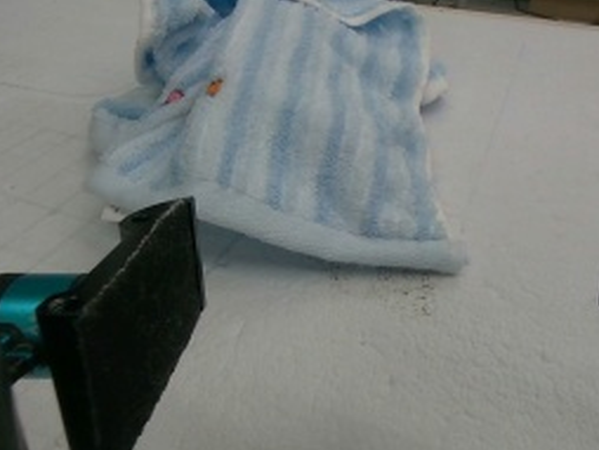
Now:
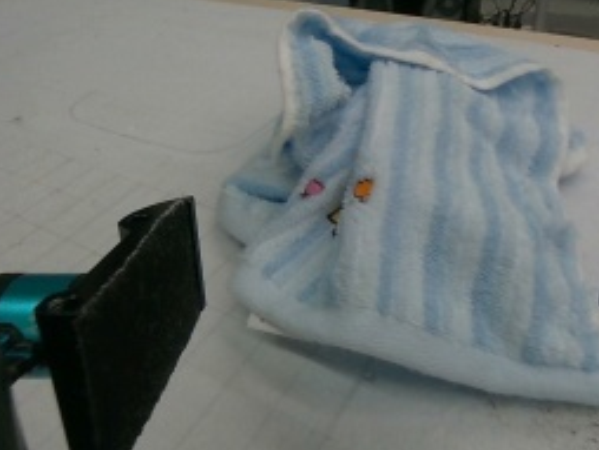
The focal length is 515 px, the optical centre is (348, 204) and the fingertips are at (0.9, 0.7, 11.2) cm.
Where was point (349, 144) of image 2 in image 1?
[210, 57]
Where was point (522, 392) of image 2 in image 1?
[358, 259]
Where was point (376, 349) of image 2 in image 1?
[213, 216]
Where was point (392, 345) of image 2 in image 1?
[231, 213]
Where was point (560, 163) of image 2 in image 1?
[420, 88]
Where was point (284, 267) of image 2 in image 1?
[140, 165]
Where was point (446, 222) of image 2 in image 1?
[294, 116]
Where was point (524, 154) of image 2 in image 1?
[386, 79]
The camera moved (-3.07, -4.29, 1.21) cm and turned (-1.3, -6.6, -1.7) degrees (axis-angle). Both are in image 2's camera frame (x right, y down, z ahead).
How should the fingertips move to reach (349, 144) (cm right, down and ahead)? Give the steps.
Match in image 1: (210, 57)
Lens distortion: small
With the camera's turn undone = (210, 57) rotated by (1.3, 6.6, 1.7) degrees = (276, 45)
Disparity in y = 45 − 144 = -99 px
Pixels from centre = 45 − 204 = -159 px
Depth = (focal length × move down − pixels from centre × move ahead) ÷ disparity = (515 × (-4.29) − (-159) × 1.21) ÷ (-99) = (-2209.35 − (-192.39)) ÷ (-99) = -2016.96 ÷ (-99) = 20.4 cm
Right of the camera = (x − centre x) × depth ÷ focal length = (349 − 348) × 20.4 ÷ 515 = 0.0 cm
Down from the camera = (y − centre y) × depth ÷ focal length = (144 − 204) × 20.4 ÷ 515 = -2.4 cm
Offset = (right, down, depth) − fingertips = (0.0, -2.4, 20.4) − (0.9, 0.7, 11.2) = (-0.9, -3.1, 9.2) cm
Between the fingers? no
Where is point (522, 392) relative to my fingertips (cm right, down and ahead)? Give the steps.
Match in image 1: (358, 259)
Lens distortion: small
With the camera's turn undone = (358, 259) rotated by (1.3, 6.6, 1.7) degrees = (416, 249)
Disparity in y = 249 − 392 = -143 px
Pixels from centre = 249 − 204 = 45 px
Depth = (focal length × move down − pixels from centre × move ahead) ÷ disparity = (515 × (-4.29) − 45 × 1.21) ÷ (-143) = (-2209.35 − 54.45) ÷ (-143) = -2263.8 ÷ (-143) = 15.8 cm
Right of the camera = (x − centre x) × depth ÷ focal length = (522 − 348) × 15.8 ÷ 515 = 5.3 cm
Down from the camera = (y − centre y) × depth ÷ focal length = (392 − 204) × 15.8 ÷ 515 = 5.8 cm
Offset = (right, down, depth) − fingertips = (5.3, 5.8, 15.8) − (0.9, 0.7, 11.2) = (4.4, 5.1, 4.6) cm
Between the fingers? no
